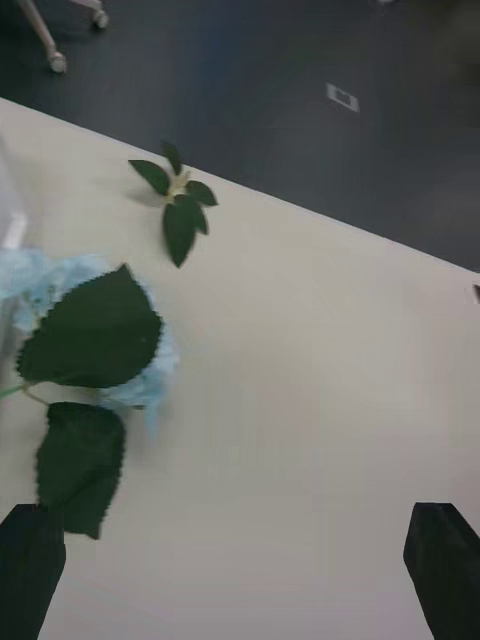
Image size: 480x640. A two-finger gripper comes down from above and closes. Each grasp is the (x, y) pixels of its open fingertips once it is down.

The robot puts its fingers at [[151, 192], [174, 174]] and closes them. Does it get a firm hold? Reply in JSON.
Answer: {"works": false, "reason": "too_narrow"}

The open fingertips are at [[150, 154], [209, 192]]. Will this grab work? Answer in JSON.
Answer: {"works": true}

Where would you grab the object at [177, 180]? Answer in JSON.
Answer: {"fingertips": [[140, 198], [184, 168]]}

